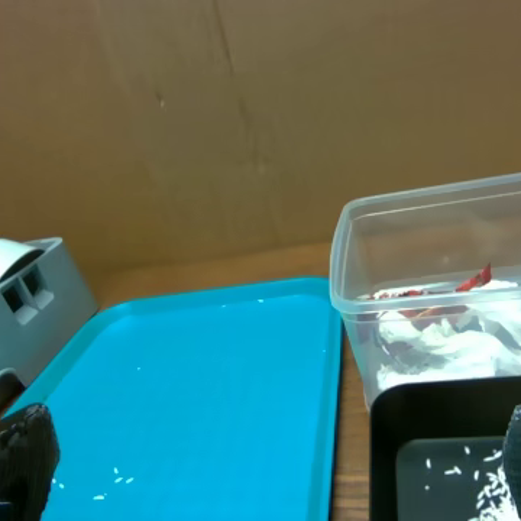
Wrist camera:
Input: Robot self-check: advance 82 mm in gripper direction; still short of the black tray located at [437, 418]? True or false?
Output: true
Input: which way to nudge the arm for the black tray located at [437, 418], left or right
Output: Easy: right.
